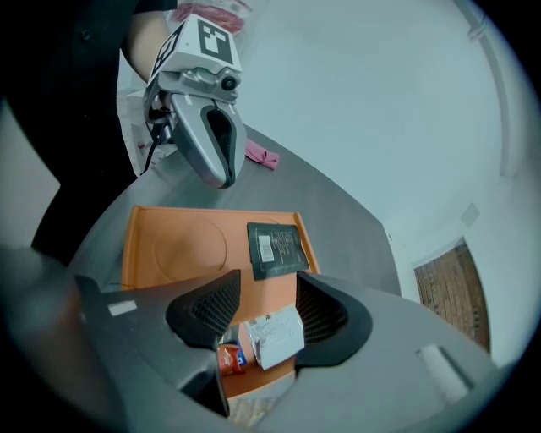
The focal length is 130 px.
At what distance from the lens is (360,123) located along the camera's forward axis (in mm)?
405

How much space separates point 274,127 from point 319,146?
22.4cm

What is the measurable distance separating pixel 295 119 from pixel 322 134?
13.6cm

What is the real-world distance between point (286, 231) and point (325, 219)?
0.882 feet

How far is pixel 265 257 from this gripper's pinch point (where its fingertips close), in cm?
4.9

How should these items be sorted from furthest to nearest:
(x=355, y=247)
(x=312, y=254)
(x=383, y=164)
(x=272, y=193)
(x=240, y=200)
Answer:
(x=383, y=164) > (x=355, y=247) > (x=272, y=193) > (x=240, y=200) > (x=312, y=254)

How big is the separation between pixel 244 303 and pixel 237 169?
0.462 ft

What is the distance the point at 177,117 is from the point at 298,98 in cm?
52.8

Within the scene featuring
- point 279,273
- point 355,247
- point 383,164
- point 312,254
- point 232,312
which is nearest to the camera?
point 232,312

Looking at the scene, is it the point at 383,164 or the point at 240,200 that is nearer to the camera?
the point at 240,200

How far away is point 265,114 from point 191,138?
0.533 metres

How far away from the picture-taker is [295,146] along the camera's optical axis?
1.832 feet

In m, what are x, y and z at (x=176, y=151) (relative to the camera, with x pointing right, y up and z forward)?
(-0.239, 0.154, 0.261)

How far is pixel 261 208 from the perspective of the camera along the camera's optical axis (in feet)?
0.984

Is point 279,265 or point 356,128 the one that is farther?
point 356,128

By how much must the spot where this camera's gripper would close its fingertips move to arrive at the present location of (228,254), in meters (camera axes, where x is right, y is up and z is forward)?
(-0.040, 0.006, 0.030)

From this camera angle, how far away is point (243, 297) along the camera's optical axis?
0.120m

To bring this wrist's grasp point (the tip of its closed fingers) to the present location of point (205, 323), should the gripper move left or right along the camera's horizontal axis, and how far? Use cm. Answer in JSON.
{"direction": "left", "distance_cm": 2.9}

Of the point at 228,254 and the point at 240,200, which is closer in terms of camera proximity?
the point at 228,254

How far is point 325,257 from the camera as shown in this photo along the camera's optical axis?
31.6 centimetres

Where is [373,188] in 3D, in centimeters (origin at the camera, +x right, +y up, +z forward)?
(58.6, 14.0, 60.5)

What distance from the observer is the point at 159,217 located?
0.116 m

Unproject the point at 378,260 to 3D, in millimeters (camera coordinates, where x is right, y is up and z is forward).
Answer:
(501, -220, 467)

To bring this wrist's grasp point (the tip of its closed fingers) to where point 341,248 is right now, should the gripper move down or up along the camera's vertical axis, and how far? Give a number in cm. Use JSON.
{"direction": "down", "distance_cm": 6.2}

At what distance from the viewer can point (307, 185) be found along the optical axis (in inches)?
18.32

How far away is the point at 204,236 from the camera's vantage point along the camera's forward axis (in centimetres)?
13.3

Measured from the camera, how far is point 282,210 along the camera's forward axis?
331 millimetres
